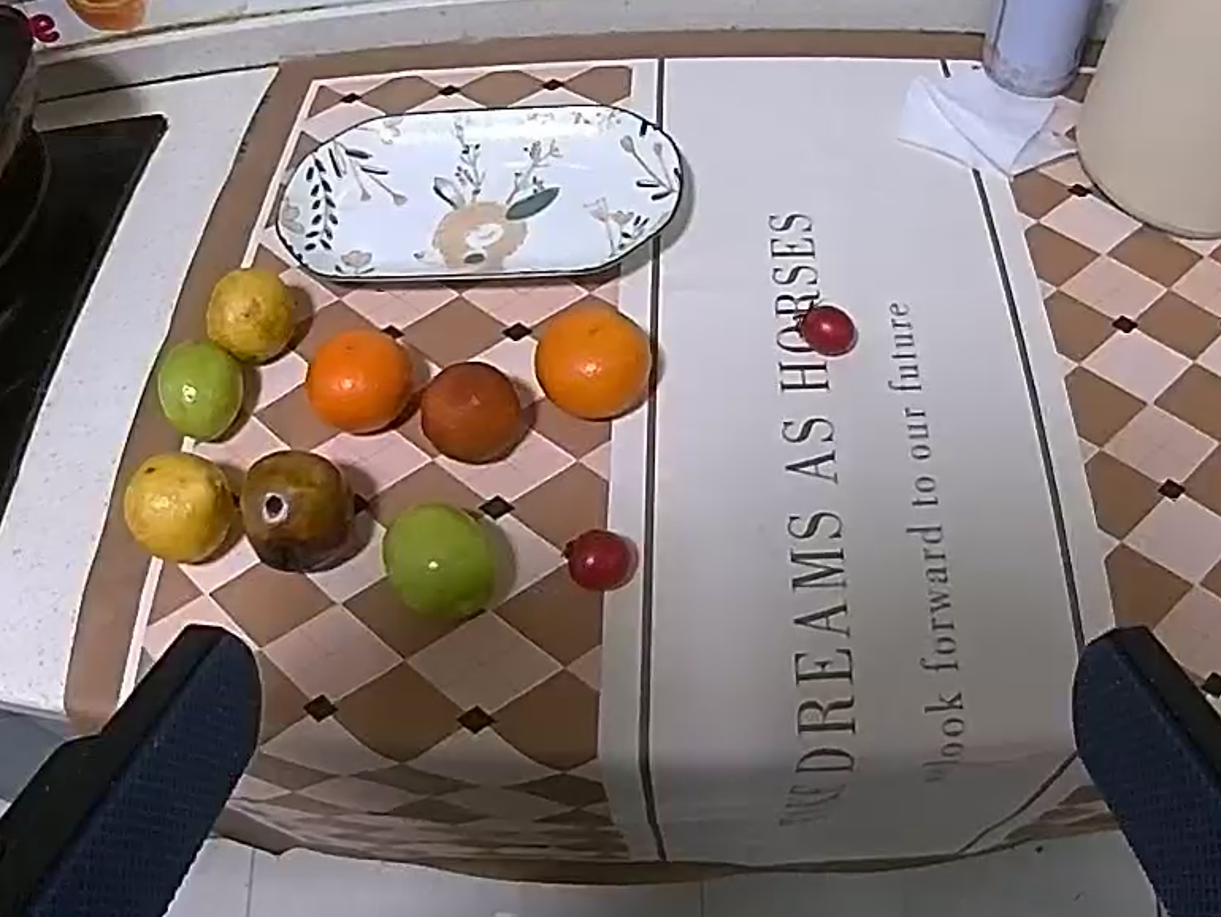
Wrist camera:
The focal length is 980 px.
To fill a windowsill from end to end, which would you need a greater number of, the oval floral plate near column 465, row 195 or the green apple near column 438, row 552?
A. the oval floral plate B. the green apple
B.
If this image were split down the middle into two tiles, which tile would lack the utensil holder near column 1205, row 80, right or left?
A. left B. right
A.
